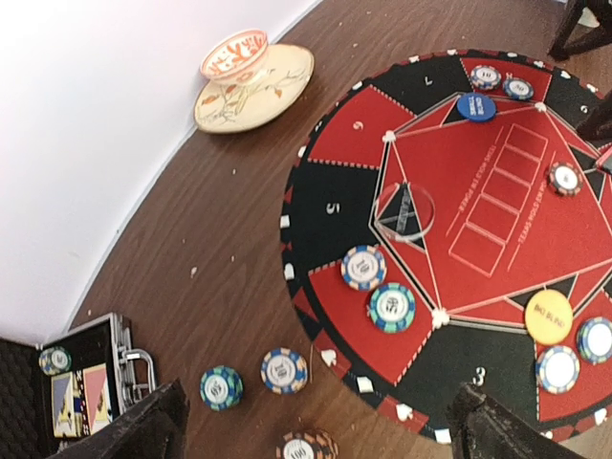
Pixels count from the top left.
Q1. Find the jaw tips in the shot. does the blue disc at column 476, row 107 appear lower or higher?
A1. higher

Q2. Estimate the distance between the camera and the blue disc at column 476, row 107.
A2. about 329 millimeters

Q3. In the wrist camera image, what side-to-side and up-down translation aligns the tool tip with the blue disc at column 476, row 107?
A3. 188 millimeters to the right and 94 millimeters up

